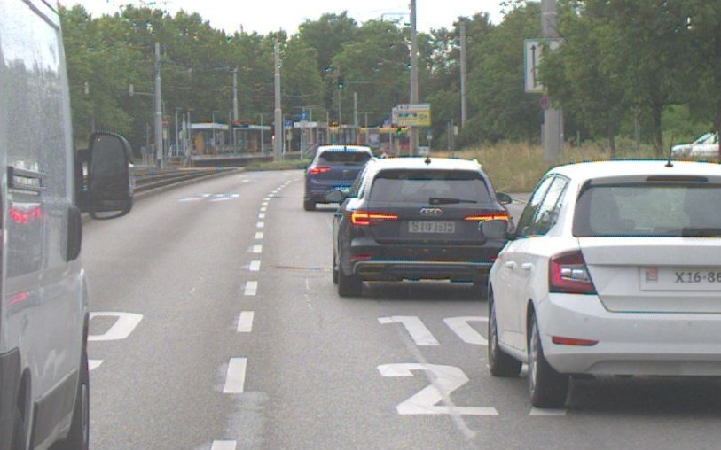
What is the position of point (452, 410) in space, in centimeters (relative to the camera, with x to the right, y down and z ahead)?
(51, 102, 1681)

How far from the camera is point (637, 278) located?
16721mm

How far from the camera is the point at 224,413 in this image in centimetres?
1685

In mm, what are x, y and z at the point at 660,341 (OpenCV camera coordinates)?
(1625, 628, 16647)

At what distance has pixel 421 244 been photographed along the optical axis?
29.5 m

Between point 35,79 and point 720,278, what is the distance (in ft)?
25.1

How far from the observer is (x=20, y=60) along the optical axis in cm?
926

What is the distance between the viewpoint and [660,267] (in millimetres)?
16731

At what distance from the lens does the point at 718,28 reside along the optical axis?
54.6 m

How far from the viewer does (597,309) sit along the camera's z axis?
16766 millimetres

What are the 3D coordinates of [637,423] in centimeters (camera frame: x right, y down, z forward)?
(149, 107, 1659)

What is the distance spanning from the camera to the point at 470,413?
56.2 ft

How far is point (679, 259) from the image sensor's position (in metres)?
16.7
